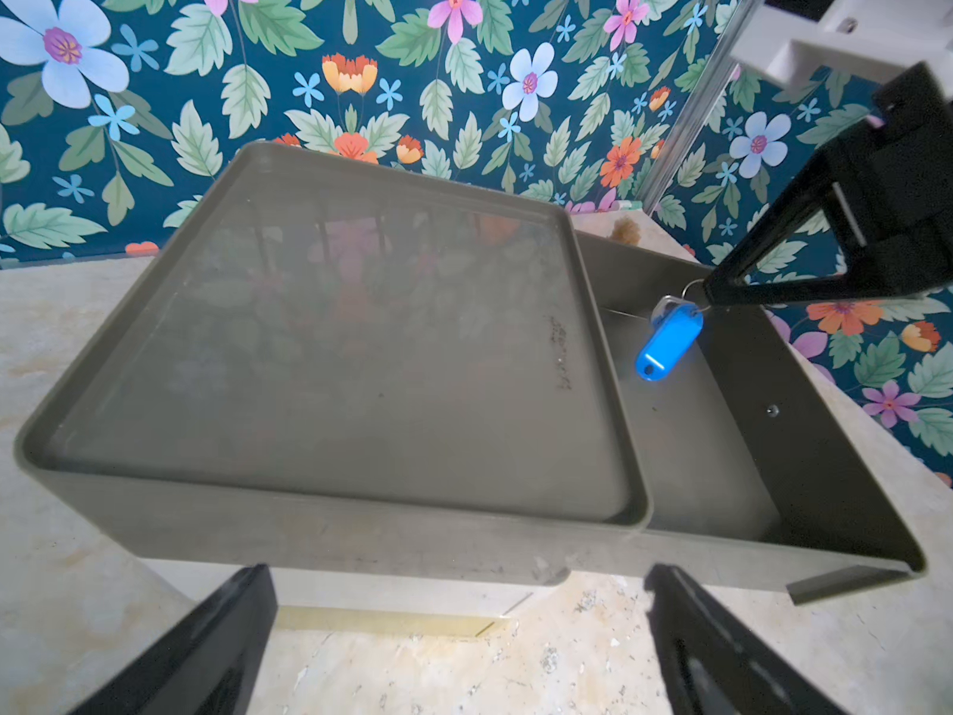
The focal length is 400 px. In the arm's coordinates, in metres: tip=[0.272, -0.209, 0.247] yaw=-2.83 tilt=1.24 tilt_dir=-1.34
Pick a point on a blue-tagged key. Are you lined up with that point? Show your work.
Blue-tagged key: at (678, 319)
Going straight down, the gripper lands at: (392, 699)
Gap right in the image ≈ 0.136 m
Gap up in the image ≈ 0.152 m
Image right, in the arm's axes = (cos(yaw), sin(yaw)) = (cos(-2.83), sin(-2.83)) = (-0.952, -0.307)
Image up, in the arm's axes = (-sin(yaw), cos(yaw)) = (0.307, -0.952)
Move = gap right × image right + gap up × image up = 0.136 × (-0.952, -0.307) + 0.152 × (0.307, -0.952) = (-0.083, -0.186) m
Goal = tip + move = (0.272, -0.209) + (-0.083, -0.186) = (0.189, -0.395) m
Length of the move = √((-0.083)² + (-0.186)²) = 0.204 m
Lined up (within 0.02 m)? 0.204 ≥ 0.02, so no
